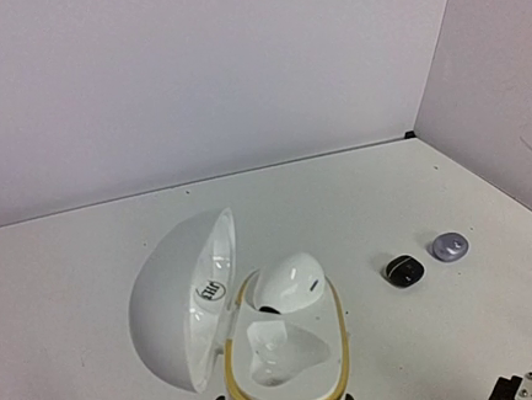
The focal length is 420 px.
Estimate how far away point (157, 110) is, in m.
0.619
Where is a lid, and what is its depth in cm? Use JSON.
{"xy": [181, 304], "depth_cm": 7.7}
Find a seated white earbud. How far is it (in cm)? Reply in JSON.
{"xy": [291, 281], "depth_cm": 8.6}
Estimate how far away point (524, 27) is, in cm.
73.9
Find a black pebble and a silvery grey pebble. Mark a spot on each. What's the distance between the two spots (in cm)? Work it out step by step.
Black pebble: at (402, 270), depth ~ 55.5 cm
Silvery grey pebble: at (447, 246), depth ~ 61.0 cm
Gap across the image ~ 9.3 cm
Depth gap = 61.0 - 55.5 = 5.5 cm
Straight-line distance = sqrt(gap across the image**2 + depth gap**2) = sqrt(9.3**2 + 5.5**2) = 10.8 cm
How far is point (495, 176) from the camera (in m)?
0.894
